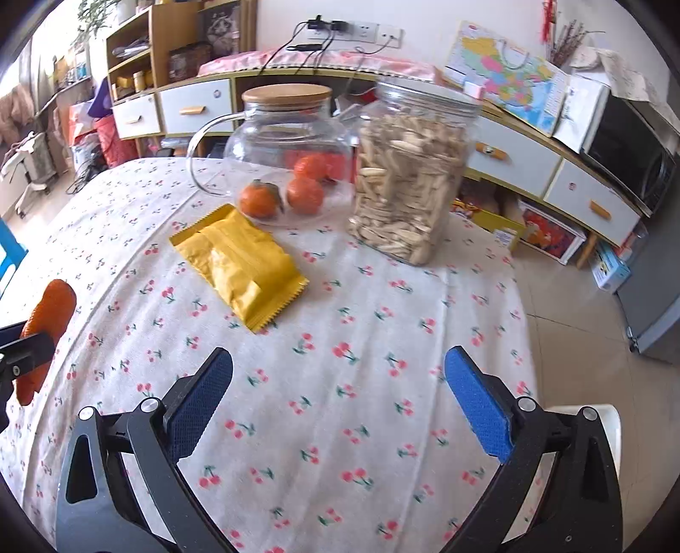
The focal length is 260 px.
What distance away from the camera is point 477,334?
0.637 ft

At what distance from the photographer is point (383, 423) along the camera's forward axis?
14.9 cm

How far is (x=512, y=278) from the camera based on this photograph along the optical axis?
0.247 m

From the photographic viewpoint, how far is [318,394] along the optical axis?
159 millimetres

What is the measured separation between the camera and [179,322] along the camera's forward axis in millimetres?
181

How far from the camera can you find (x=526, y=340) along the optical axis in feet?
0.652

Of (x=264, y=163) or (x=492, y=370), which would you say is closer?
(x=492, y=370)

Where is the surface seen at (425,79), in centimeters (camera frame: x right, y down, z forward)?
(22.7, -53.0, 52.6)

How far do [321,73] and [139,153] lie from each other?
3.475 feet

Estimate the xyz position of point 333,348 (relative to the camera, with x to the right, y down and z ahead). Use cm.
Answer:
(-0.5, 5.0, 18.1)

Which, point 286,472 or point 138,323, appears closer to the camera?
point 286,472

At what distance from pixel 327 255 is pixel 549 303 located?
2.613 feet

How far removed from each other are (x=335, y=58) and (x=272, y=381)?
2.592 feet

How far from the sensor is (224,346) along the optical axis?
0.571ft

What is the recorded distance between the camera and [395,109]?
0.511 ft

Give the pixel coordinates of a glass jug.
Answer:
(280, 149)

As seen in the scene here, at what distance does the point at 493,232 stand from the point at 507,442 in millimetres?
791

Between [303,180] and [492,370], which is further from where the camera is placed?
[303,180]
